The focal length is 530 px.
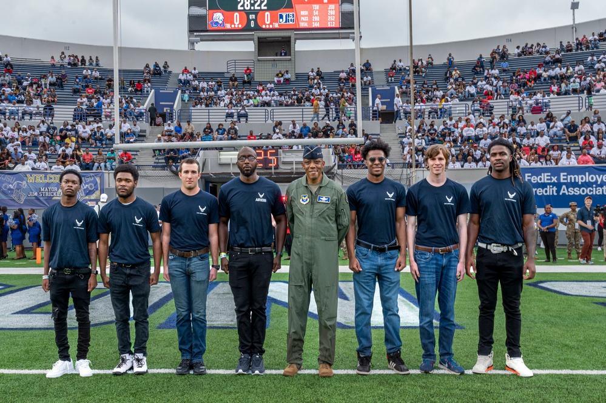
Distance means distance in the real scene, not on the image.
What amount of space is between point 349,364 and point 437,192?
1688mm

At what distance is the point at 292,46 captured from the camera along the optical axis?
31.9 metres

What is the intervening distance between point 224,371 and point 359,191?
1.91m

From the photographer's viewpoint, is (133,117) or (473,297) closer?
(473,297)

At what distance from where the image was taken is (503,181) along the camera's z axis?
4.52 metres

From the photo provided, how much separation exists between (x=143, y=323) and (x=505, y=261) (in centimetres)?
312

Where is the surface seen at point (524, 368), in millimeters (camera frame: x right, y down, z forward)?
(1791, 1354, 4277)

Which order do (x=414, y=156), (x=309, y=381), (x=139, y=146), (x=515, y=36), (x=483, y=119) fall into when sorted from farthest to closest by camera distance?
(x=515, y=36) → (x=483, y=119) → (x=414, y=156) → (x=139, y=146) → (x=309, y=381)

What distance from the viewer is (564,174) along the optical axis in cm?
1609

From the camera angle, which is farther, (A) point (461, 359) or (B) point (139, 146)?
(B) point (139, 146)

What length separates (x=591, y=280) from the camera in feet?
31.3

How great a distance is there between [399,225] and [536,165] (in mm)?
15209

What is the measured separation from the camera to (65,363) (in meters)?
4.45

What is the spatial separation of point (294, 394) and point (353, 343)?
154 centimetres

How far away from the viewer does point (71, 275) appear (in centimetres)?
455

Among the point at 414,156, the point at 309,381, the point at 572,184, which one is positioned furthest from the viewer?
the point at 414,156

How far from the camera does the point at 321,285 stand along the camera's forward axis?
175 inches

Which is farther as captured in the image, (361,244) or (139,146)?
(139,146)

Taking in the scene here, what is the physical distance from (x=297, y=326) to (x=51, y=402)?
1917 mm

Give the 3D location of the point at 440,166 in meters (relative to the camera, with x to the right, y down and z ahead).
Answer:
(1.19, -0.30, 4.56)

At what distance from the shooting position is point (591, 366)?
4.41 metres

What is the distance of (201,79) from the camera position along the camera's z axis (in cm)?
3316

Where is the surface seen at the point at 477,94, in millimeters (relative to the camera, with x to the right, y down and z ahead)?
(9522, -5872, 28922)
